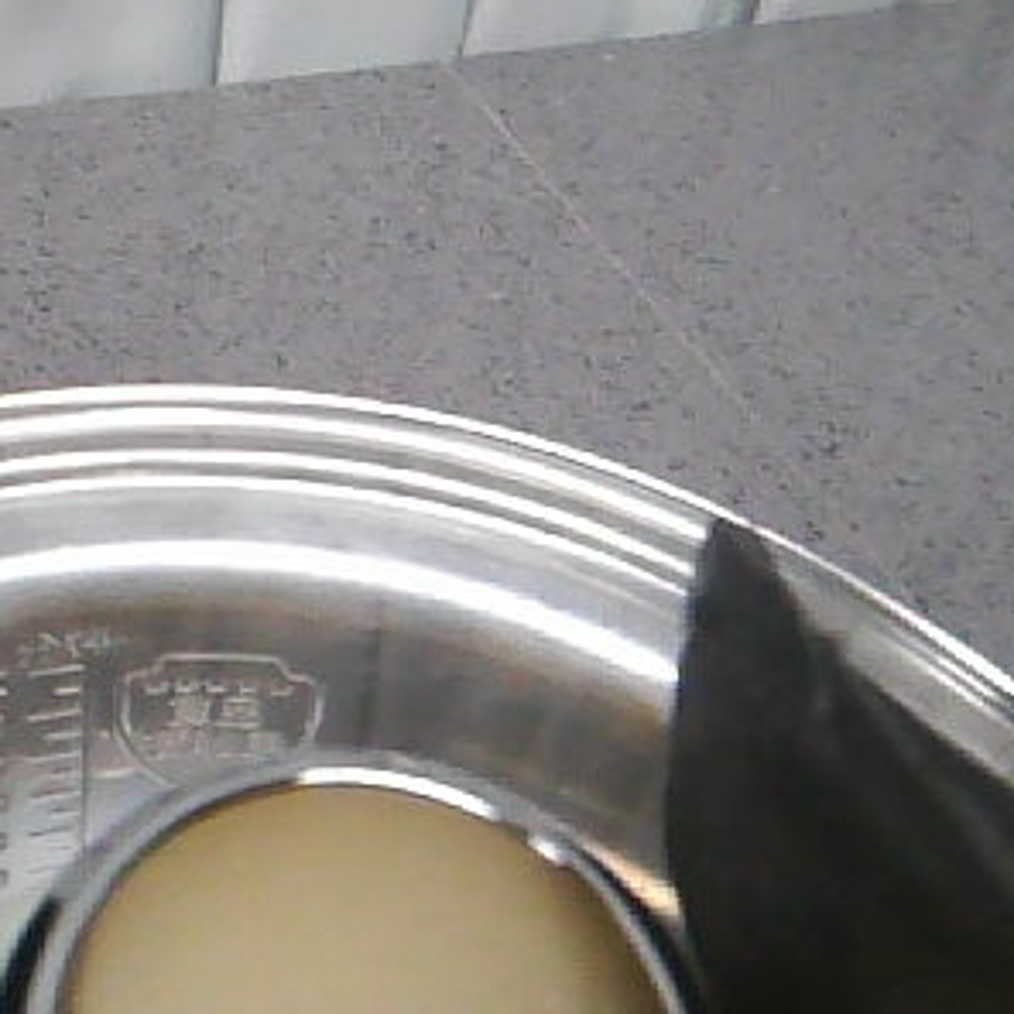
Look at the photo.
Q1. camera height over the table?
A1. 28.7 centimetres.

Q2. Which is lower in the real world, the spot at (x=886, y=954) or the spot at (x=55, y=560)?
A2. The spot at (x=55, y=560).

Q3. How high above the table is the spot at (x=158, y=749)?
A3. 10.2 centimetres.

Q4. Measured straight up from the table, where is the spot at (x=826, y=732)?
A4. 21.4 centimetres.

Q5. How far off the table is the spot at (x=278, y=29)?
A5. 1.7 centimetres.

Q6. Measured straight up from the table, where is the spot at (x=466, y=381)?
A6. 0.0 centimetres.

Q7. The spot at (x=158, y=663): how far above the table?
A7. 11.4 centimetres.

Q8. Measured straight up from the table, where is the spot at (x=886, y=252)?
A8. 0.0 centimetres.

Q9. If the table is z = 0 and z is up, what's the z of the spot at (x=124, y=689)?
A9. 11.0 centimetres.

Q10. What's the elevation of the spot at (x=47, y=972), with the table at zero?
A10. 19.3 centimetres.

